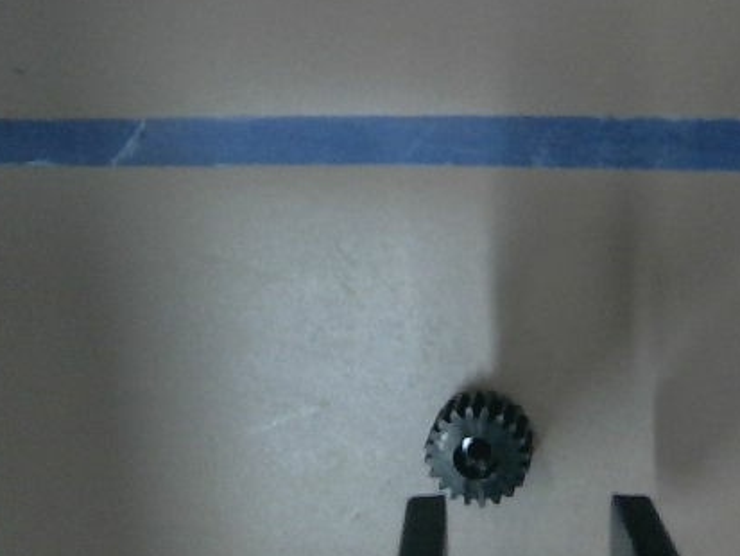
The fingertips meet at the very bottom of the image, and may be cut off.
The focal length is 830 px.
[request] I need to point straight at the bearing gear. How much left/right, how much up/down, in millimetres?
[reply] 9 to the left, then 18 up
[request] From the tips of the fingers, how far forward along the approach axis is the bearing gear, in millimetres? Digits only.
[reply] 12
